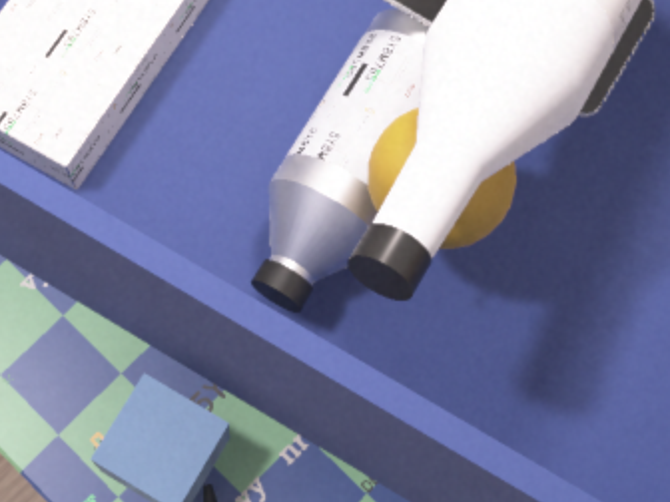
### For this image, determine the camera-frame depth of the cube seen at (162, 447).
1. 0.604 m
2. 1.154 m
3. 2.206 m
1

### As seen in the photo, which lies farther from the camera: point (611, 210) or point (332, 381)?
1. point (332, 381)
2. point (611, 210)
2

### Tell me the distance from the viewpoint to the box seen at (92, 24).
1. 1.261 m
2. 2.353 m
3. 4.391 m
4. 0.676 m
4

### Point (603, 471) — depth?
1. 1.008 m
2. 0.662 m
2

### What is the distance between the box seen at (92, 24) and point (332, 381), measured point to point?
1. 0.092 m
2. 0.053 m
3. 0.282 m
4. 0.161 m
3

